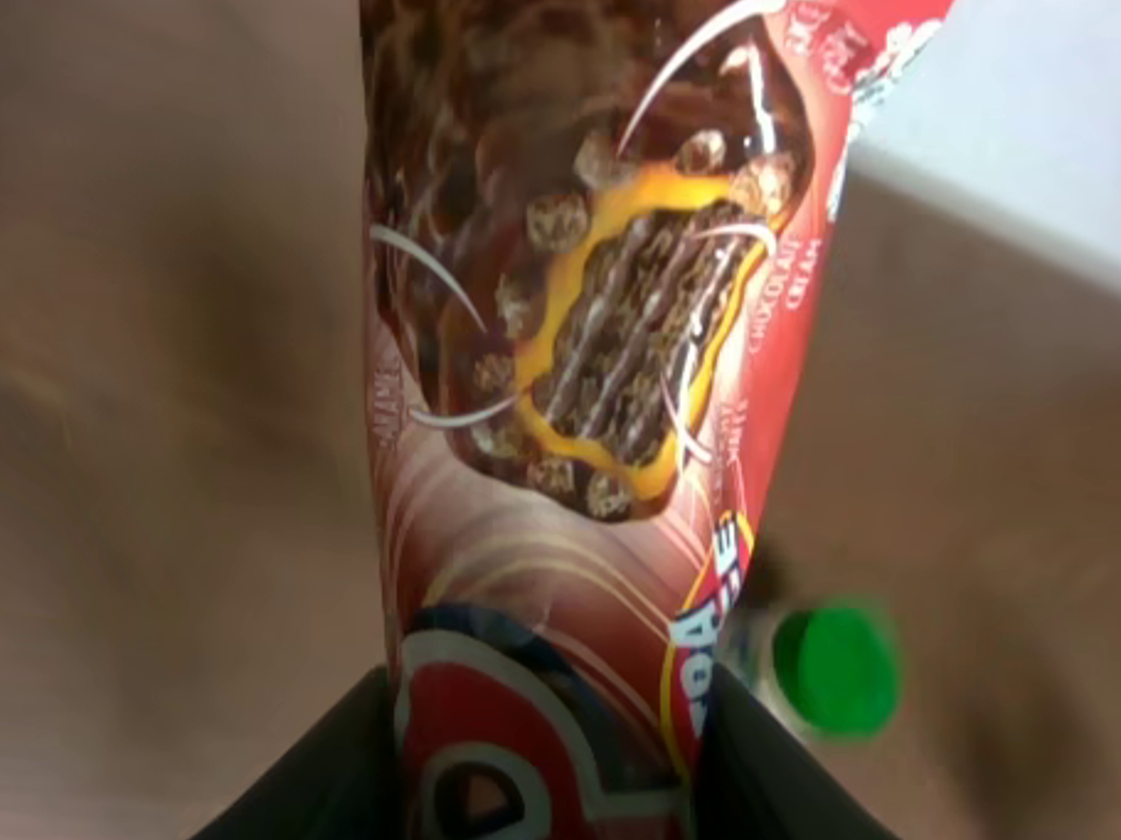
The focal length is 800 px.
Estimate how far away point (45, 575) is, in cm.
32.1
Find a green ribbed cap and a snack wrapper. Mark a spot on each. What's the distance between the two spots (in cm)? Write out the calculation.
Green ribbed cap: pixel (836, 654), depth: about 39.0 cm
Snack wrapper: pixel (617, 117), depth: about 6.6 cm
Offset across the image: about 19.6 cm
Depth offset = 39.0 - 6.6 = 32.4 cm
Distance = sqrt(offset across the image^2 + depth offset^2) = sqrt(19.6^2 + 32.4^2) = 37.9 cm
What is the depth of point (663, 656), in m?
0.07
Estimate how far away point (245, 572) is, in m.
0.36
